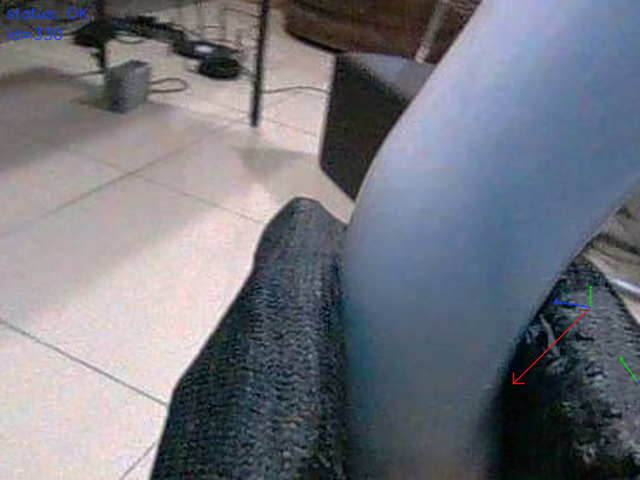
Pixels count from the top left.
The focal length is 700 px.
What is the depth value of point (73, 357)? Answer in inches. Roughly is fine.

39 inches

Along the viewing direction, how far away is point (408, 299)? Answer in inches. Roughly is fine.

3 inches

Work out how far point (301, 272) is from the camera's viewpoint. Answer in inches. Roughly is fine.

3 inches

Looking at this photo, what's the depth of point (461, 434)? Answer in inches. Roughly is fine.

3 inches

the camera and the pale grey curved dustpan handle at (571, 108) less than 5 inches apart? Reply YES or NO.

YES

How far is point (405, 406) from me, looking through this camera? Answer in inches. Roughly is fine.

3 inches

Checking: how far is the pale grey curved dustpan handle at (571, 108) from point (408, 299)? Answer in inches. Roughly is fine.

1 inch

